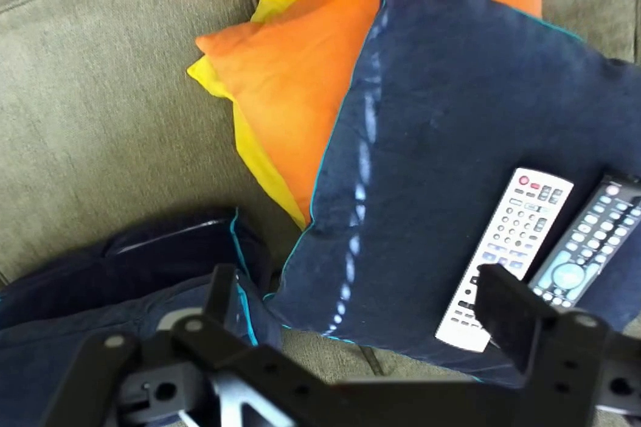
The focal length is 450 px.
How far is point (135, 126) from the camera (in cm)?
66.7
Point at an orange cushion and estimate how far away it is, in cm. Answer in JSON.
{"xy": [284, 58], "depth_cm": 51.7}
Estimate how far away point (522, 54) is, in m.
0.411
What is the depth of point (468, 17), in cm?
40.7
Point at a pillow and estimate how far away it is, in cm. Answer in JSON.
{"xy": [467, 110], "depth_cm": 41.3}
